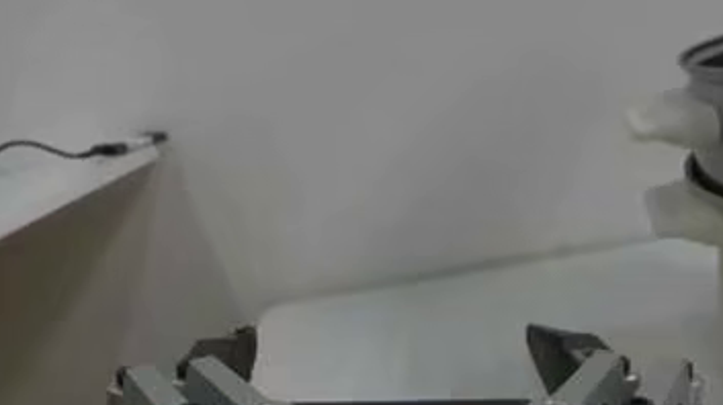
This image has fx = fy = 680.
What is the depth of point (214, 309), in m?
0.806
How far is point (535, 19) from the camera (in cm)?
68.7
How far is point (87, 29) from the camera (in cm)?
75.1
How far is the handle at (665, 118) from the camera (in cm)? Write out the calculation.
Real size ≈ 4.8 cm
Opposite edges: (627, 118), (717, 118)
Size in the image = 717 − 627 = 90 px
Depth = focal length × real size ÷ size in the image = 680 × 4.8 ÷ 90 = 36.3 cm
